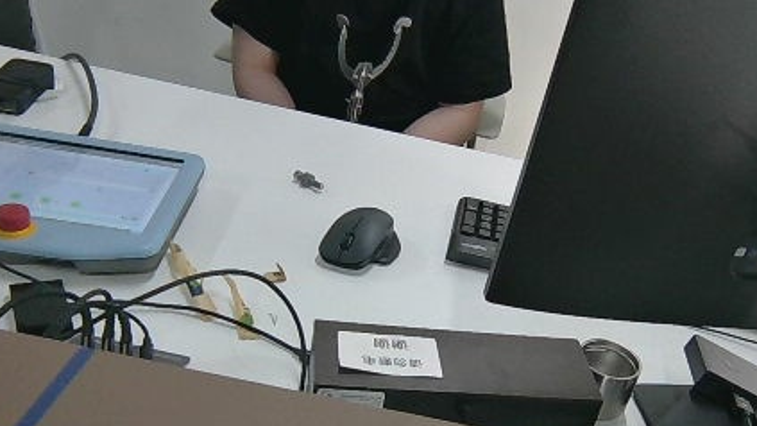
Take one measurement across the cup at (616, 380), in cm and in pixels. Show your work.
Physical size ≈ 6.6 cm
Edges: (608, 341), (623, 412)
Size in pixels = √((623 − 608)² + (412 − 341)²) = 73 px
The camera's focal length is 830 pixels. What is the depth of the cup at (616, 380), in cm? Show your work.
Distance from the camera = focal length × physical size ÷ size in pixels = 830 × 6.6 ÷ 73 = 75.0 cm
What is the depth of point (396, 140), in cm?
113.8
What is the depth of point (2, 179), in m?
0.814
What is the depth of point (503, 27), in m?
1.563
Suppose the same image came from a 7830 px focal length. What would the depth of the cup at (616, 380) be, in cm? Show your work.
Distance from the camera = focal length × physical size ÷ size in pixels = 7830 × 6.6 ÷ 73 = 707.9 cm
